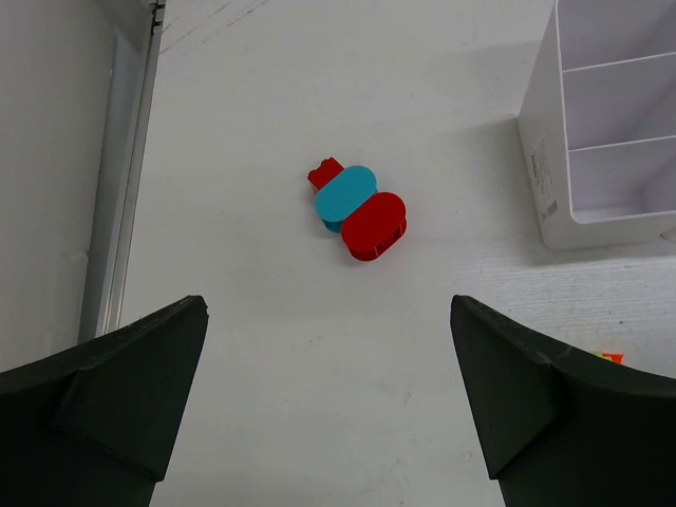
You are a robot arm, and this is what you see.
How far into the scene is the spot at <356, 166>, counting from the camera?
about 38.1 centimetres
How far away does the spot at <324, 199> sit from the point where this was shot?
about 37.6 centimetres
How far does the camera sit from the spot at <431, 86>?
about 42.9 centimetres
Which has the larger depth value, the spot at <488, 162> or the spot at <51, 85>?
the spot at <51, 85>
Depth reading at the spot at <492, 238>?
about 37.3 centimetres
What's the depth to the spot at <333, 318>?
about 37.6 centimetres
In three-dimensional space, how far apart are the spot at <492, 238> and the spot at <431, 86>?
about 17.6 centimetres
